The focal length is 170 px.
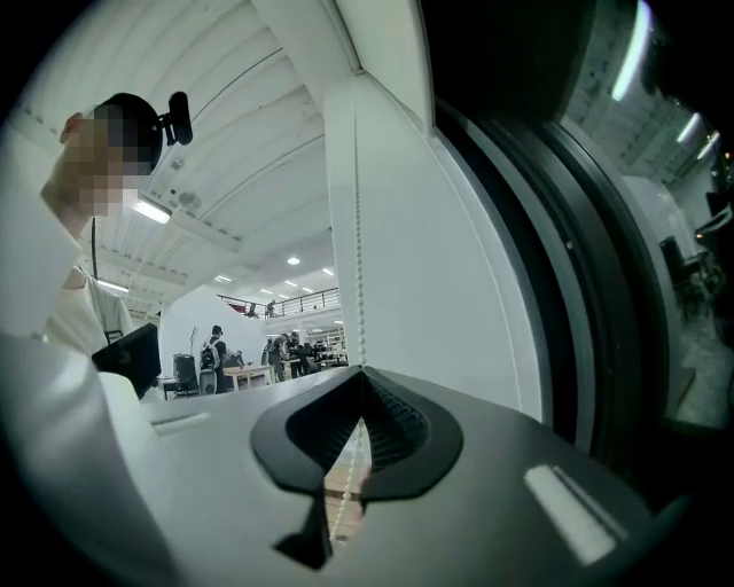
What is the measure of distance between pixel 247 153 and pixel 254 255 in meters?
1.231

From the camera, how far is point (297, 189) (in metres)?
1.490

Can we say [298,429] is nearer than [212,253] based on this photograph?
Yes

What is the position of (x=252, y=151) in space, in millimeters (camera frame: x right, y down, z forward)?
(-925, -1081, 1019)

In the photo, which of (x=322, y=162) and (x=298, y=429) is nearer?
(x=298, y=429)

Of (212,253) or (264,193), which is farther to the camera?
(212,253)

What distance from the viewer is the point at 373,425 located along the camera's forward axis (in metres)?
0.083

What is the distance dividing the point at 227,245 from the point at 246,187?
0.928m

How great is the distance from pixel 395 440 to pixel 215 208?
230.0 centimetres

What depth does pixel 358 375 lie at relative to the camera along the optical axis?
0.303 ft

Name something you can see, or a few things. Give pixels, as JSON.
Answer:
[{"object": "bead chain", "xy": [358, 231]}]

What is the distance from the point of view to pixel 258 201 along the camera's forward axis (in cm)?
149.8

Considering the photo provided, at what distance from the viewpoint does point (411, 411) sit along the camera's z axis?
0.062 metres

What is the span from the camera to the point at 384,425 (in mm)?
75

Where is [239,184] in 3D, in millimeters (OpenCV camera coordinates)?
(-1204, -958, 1247)

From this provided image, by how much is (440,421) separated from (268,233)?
91.04 inches

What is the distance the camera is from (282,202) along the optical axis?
1597 mm

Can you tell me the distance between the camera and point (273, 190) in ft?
4.717
